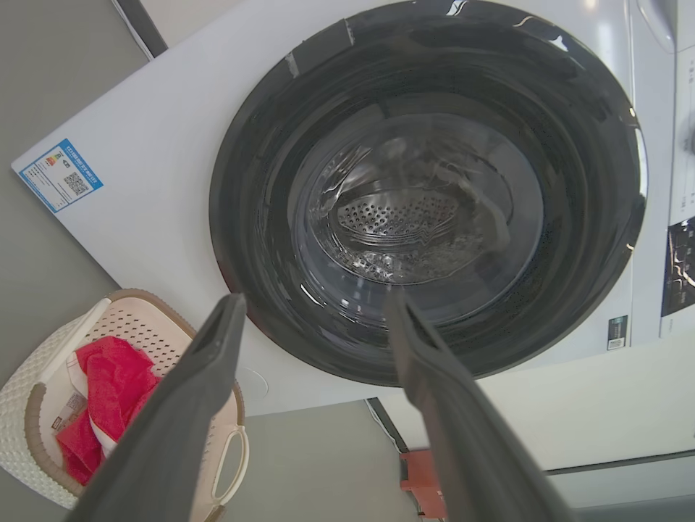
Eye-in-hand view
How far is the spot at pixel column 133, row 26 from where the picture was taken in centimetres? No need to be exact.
79
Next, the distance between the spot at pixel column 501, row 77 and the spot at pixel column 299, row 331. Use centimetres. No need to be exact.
41
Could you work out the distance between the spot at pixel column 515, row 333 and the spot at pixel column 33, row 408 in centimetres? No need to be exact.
58
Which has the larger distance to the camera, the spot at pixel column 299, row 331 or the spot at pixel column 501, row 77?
spot at pixel column 299, row 331
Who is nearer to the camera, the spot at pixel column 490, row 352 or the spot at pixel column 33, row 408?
spot at pixel column 33, row 408
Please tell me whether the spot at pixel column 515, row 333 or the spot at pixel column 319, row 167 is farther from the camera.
spot at pixel column 515, row 333
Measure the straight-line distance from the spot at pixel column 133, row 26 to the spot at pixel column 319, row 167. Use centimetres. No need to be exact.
72
